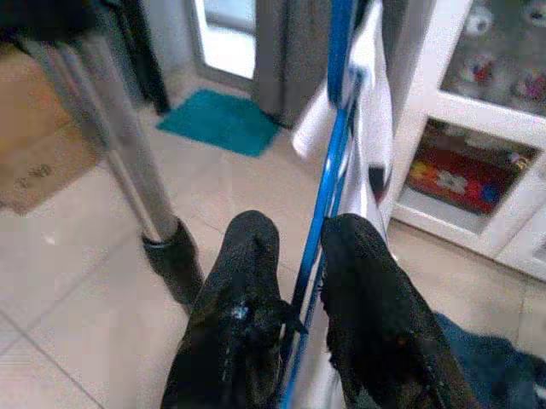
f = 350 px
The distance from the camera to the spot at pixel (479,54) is 67.8 cm.
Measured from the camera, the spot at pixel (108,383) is 85.5 cm away.
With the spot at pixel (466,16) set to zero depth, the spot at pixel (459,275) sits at 32.8 cm.
